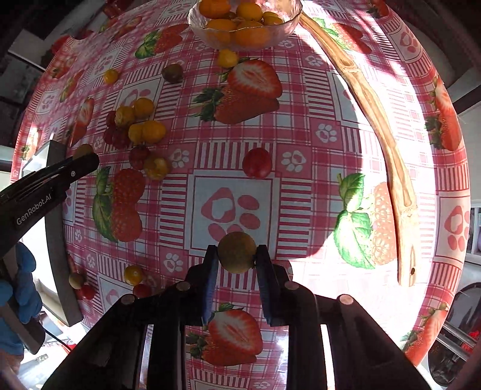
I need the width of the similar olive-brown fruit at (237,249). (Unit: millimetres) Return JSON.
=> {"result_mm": 24}
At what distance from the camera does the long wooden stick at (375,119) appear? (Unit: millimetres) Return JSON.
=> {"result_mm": 122}
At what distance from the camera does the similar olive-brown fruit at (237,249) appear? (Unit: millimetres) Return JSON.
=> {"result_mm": 111}
